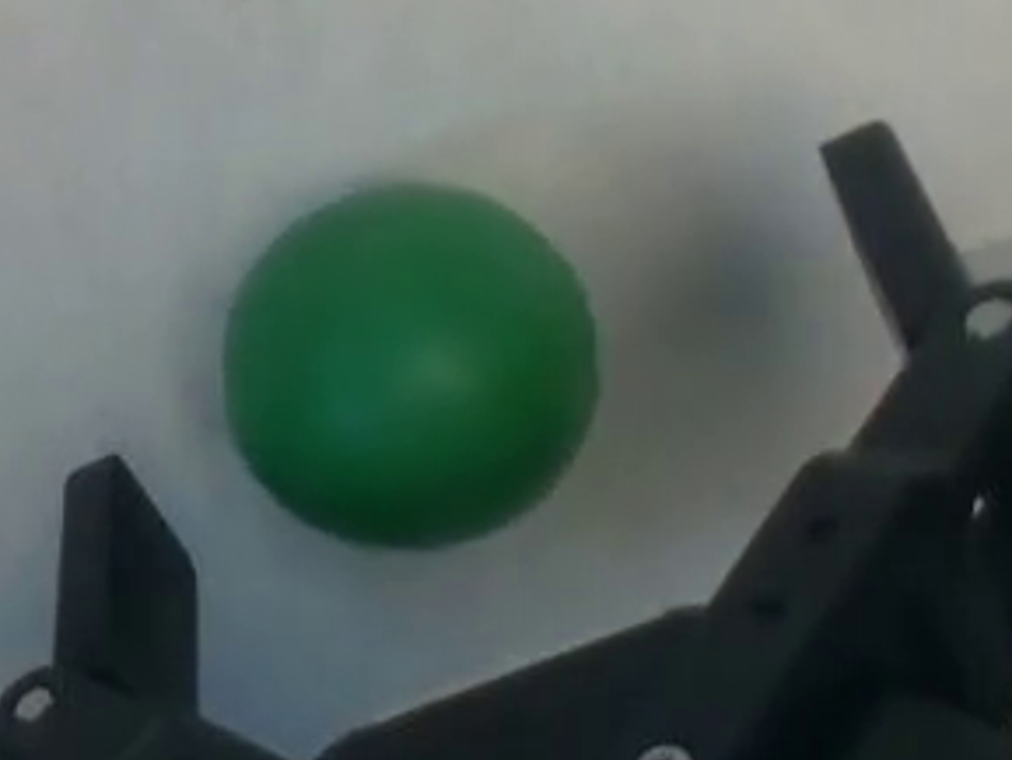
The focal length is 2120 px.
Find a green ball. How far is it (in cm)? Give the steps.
Pixel: (411, 362)
Endpoints: (225, 365), (597, 365)
Apparent size = 597 - 225 = 372 px
True size ~ 4.3 cm
Depth = focal length * true size / apparent size = 2120 * 4.3 / 372 = 24.5 cm
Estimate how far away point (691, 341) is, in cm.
28.0
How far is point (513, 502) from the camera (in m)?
0.247
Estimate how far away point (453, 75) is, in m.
0.259
